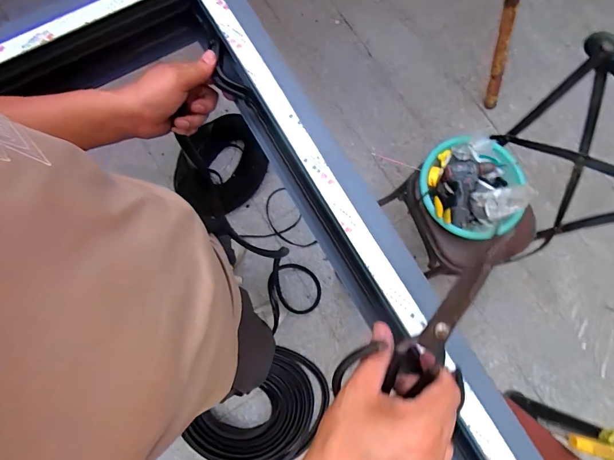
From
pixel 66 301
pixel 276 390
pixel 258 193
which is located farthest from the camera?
pixel 258 193

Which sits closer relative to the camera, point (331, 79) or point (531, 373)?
point (531, 373)

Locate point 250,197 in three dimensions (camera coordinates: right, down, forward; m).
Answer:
(-0.254, -0.146, 1.585)

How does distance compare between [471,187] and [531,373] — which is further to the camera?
[531,373]

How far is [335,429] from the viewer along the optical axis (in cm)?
29.6

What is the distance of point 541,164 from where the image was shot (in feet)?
5.080

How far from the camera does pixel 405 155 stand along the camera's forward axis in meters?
1.682

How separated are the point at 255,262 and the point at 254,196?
0.299 metres

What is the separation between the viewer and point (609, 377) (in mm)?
1458

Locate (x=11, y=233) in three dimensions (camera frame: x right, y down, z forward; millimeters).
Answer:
(-183, 2, 218)

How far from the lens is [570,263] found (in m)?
1.560

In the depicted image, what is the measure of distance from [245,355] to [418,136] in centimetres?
132.6

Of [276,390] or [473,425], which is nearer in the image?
[473,425]

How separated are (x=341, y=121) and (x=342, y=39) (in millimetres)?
410

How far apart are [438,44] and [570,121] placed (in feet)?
2.372

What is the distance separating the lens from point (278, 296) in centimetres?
143.1

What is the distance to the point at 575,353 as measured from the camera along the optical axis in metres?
1.478

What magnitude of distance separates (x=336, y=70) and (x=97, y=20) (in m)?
1.466

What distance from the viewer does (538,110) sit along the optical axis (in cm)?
100.1

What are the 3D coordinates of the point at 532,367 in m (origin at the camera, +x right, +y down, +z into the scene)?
(0.933, 0.566, 1.455)

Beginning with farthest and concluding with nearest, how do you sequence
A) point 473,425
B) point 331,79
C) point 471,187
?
1. point 331,79
2. point 471,187
3. point 473,425

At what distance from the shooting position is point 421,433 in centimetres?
27.8

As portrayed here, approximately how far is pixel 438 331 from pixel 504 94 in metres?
1.890
